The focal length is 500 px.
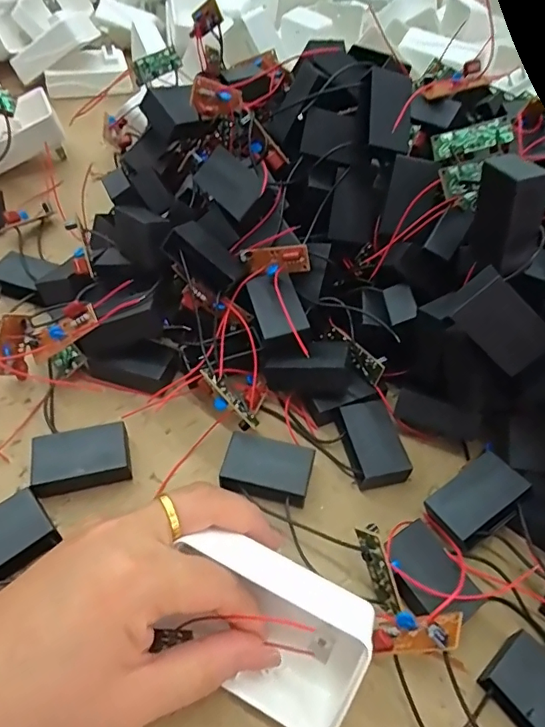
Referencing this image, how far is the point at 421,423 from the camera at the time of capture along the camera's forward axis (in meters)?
0.29

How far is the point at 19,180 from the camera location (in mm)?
450

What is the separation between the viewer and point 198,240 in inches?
11.68

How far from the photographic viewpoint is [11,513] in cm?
24.9

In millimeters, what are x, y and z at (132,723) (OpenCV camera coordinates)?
(-49, 127, 180)

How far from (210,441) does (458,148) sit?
0.743ft

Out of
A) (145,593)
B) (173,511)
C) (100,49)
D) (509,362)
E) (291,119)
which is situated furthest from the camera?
(100,49)

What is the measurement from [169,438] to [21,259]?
0.18 meters

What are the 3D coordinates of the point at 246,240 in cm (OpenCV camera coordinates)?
(-1.6, -7.9, 31.7)

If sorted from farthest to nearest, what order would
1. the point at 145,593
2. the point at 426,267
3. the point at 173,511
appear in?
the point at 426,267 > the point at 173,511 > the point at 145,593

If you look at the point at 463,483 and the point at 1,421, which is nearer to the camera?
the point at 463,483

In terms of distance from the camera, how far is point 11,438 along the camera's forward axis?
0.952ft

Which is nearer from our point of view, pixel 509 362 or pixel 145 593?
pixel 145 593

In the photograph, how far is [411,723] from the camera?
0.701 feet

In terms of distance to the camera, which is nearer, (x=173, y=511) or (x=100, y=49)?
(x=173, y=511)

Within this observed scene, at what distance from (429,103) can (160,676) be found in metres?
0.34

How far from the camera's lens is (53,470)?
10.34 inches

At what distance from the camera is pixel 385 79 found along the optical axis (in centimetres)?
29.4

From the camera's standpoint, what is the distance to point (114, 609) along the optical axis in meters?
0.17

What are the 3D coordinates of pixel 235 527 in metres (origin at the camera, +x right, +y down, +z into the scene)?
(-0.016, 0.072, 0.219)

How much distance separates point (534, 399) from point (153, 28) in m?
0.57

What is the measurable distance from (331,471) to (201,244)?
154 mm

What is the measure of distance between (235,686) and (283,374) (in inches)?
6.02
